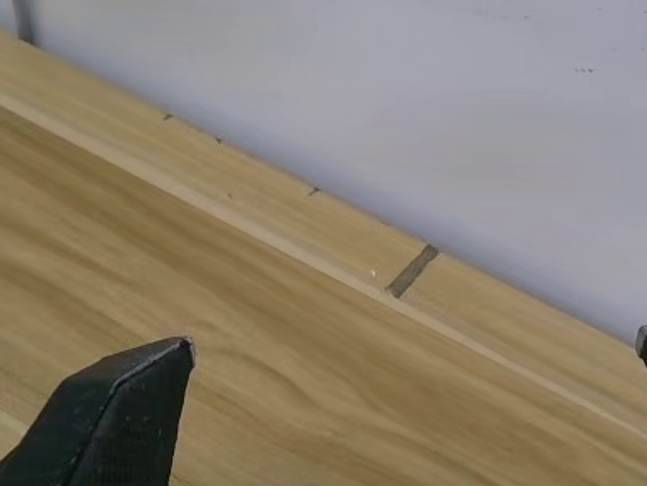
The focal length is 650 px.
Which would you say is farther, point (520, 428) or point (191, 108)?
point (191, 108)

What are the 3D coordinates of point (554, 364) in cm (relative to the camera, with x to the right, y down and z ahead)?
(11.9, 6.2, 32.2)

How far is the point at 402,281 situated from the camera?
339 mm

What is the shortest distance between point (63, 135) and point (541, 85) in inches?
9.59

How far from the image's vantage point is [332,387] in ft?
0.93

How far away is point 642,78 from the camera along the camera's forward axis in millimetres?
272

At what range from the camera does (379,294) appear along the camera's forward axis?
1.077 ft

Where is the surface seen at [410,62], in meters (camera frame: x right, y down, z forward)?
(0.043, -0.088, 0.320)

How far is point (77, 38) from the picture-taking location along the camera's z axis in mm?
418

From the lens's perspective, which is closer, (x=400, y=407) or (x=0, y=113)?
(x=400, y=407)

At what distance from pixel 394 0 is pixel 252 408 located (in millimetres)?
195

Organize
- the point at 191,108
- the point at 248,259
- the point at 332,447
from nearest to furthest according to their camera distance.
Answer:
the point at 332,447, the point at 248,259, the point at 191,108

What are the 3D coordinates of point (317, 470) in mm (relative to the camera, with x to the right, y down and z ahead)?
(-2, 92, 257)

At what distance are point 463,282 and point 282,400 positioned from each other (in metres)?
0.13

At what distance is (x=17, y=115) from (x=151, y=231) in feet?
0.34

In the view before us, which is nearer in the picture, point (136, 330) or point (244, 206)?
point (136, 330)

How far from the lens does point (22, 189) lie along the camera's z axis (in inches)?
12.63

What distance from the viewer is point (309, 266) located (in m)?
0.33

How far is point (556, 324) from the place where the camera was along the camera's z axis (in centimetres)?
34.2

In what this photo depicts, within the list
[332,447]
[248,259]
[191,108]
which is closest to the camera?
[332,447]

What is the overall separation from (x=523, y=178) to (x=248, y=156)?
15.3 cm

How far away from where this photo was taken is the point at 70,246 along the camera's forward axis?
30.4cm

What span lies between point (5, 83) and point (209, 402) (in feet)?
0.73
